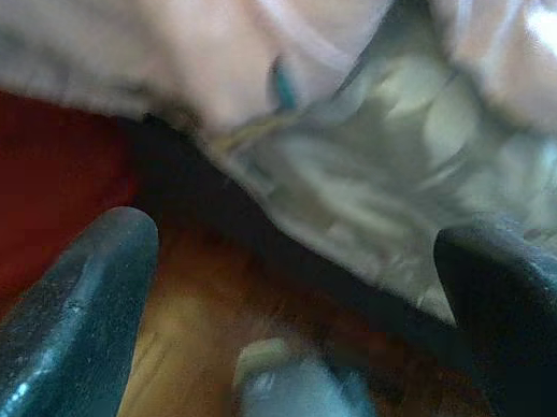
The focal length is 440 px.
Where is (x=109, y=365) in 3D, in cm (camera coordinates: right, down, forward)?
(-2.8, 2.6, 7.0)

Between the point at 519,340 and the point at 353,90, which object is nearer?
the point at 519,340

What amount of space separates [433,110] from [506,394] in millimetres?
201

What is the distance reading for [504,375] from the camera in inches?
3.01

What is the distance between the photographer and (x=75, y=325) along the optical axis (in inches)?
2.37

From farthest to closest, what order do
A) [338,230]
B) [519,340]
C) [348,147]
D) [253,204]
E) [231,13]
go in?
[253,204] → [338,230] → [348,147] → [231,13] → [519,340]

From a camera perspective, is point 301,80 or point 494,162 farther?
point 494,162

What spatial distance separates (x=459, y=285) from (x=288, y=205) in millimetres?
287

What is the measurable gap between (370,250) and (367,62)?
0.607ft

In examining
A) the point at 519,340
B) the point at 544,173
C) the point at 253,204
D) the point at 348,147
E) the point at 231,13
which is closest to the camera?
the point at 519,340

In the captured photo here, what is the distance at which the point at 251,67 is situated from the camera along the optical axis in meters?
0.21

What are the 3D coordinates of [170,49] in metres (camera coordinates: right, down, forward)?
(-0.052, -0.077, 0.210)

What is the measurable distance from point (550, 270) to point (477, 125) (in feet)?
0.64

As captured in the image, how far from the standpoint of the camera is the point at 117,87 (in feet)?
0.92

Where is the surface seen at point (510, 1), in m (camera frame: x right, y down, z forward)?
(0.113, -0.101, 0.214)

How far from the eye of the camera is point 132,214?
94 millimetres

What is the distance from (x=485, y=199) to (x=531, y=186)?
0.087 feet

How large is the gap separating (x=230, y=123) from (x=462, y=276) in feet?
0.52

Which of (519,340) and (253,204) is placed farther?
(253,204)

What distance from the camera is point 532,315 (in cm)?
6.9

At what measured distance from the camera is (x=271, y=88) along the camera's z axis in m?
0.22

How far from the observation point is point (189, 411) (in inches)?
21.07

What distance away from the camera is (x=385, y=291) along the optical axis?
44.9cm
